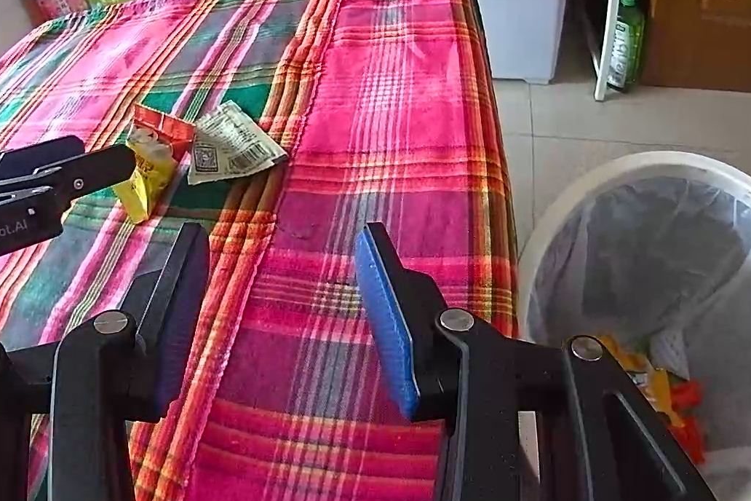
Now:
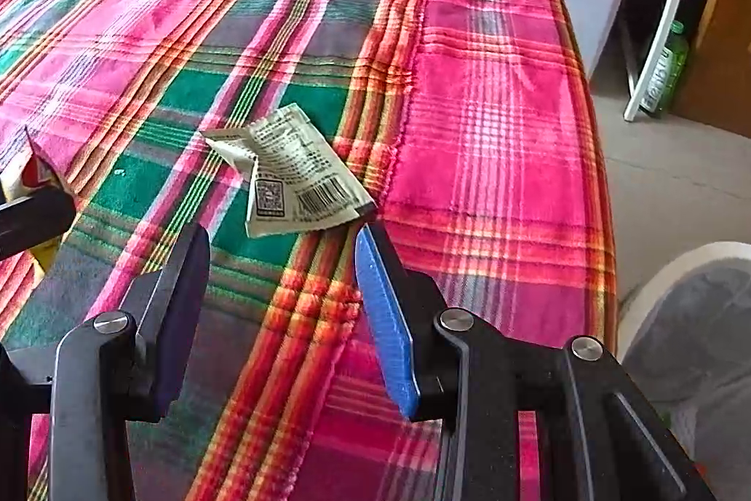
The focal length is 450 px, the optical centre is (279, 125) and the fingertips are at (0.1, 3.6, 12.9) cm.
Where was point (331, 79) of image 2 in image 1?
[259, 79]
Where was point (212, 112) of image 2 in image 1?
[169, 118]
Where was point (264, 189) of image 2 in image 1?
[201, 153]
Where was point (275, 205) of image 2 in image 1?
[210, 164]
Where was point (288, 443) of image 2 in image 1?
[223, 328]
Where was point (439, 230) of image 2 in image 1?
[339, 166]
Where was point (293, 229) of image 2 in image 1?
[224, 178]
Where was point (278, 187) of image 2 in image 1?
[212, 152]
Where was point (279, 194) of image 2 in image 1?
[214, 156]
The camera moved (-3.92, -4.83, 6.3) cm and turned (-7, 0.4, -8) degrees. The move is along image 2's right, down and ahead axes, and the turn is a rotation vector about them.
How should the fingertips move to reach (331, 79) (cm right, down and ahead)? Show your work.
Same point in image 1: (259, 79)
Lens distortion: small
Without the rotation = (259, 79) rotated by (7, -0.4, 8) degrees = (266, 20)
Parallax in x = 266 - 331 = -65 px
Pixels from centre = 266 - 279 = -13 px
Depth = (focal length × move right - pixels from centre × move ahead) / parallax = (450 × (-3.92) - (-13) × 6.3) / (-65) = (-1764 - (-81.9)) / (-65) = -1682.1 / (-65) = 25.9 cm
Right of the camera = (x - centre x) × depth / focal length = (331 - 279) × 25.9 / 450 = 3.0 cm
Down from the camera = (y - centre y) × depth / focal length = (79 - 125) × 25.9 / 450 = -2.6 cm
Offset = (right, down, depth) - fingertips = (3.0, -2.6, 25.9) - (0.1, 3.6, 12.9) = (2.9, -6.2, 13.0) cm
If I closed now, would that point be between the fingertips? no
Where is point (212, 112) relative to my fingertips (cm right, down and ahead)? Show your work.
Same point in image 1: (169, 118)
Lens distortion: small
Without the rotation = (169, 118) rotated by (7, -0.4, 8) degrees = (170, 47)
Parallax in y = 47 - 112 = -65 px
Pixels from centre = 47 - 125 = -78 px
Depth = (focal length × move down - pixels from centre × move ahead) / parallax = (450 × (-4.83) - (-78) × 6.3) / (-65) = (-2173.5 - (-491.4)) / (-65) = -1682.1 / (-65) = 25.9 cm
Right of the camera = (x - centre x) × depth / focal length = (212 - 279) × 25.9 / 450 = -3.9 cm
Down from the camera = (y - centre y) × depth / focal length = (112 - 125) × 25.9 / 450 = -0.7 cm
Offset = (right, down, depth) - fingertips = (-3.9, -0.7, 25.9) - (0.1, 3.6, 12.9) = (-4.0, -4.3, 13.0) cm
If I closed now, would that point be between the fingertips? no
